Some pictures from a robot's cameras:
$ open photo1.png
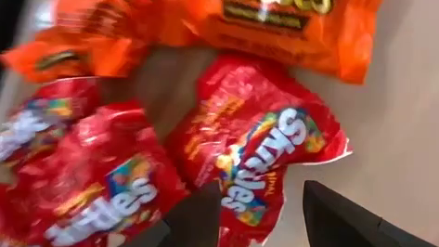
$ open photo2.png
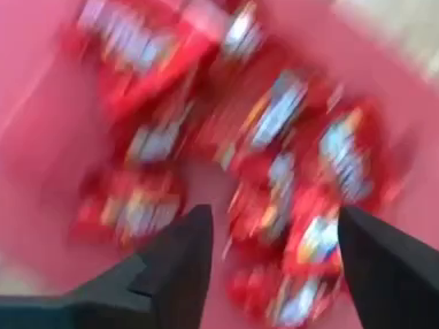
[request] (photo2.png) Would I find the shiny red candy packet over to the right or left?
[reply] Left
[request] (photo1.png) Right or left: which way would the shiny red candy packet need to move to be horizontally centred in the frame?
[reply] Right
